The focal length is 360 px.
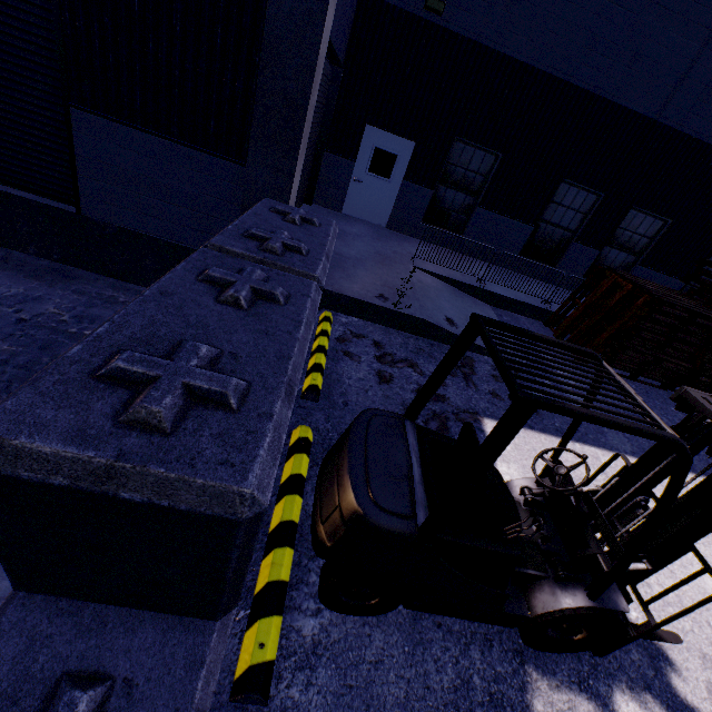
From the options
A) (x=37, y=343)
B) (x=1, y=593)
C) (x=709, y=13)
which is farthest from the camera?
(x=709, y=13)

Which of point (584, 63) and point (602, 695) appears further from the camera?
point (584, 63)

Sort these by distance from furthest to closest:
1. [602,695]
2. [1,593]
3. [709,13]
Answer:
[709,13], [602,695], [1,593]

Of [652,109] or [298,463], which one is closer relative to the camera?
[298,463]

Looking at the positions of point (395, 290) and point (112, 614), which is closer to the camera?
point (112, 614)

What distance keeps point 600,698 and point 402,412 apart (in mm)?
3077

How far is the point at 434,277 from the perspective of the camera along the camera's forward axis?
9.29 meters

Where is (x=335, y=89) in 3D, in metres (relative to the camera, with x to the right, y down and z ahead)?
(-0.54, -6.95, 9.28)

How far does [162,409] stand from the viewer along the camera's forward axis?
4.27ft

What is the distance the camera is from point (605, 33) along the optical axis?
348 inches

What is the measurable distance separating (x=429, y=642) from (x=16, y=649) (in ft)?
8.27

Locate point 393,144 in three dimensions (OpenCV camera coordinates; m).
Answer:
(1.08, -6.15, 10.33)

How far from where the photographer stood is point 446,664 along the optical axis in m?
2.62

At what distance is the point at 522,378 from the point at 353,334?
4.41 m

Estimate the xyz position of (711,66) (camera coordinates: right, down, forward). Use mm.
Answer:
(9119, -7435, 9133)

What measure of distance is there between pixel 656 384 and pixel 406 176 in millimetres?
8703

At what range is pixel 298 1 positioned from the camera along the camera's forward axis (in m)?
4.17

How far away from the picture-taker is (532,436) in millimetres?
5320

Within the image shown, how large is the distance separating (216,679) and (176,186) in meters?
6.01

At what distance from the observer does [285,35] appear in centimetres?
433

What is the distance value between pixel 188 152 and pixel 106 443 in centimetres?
545

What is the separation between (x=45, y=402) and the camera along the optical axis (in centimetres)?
123

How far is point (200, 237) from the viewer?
19.4ft
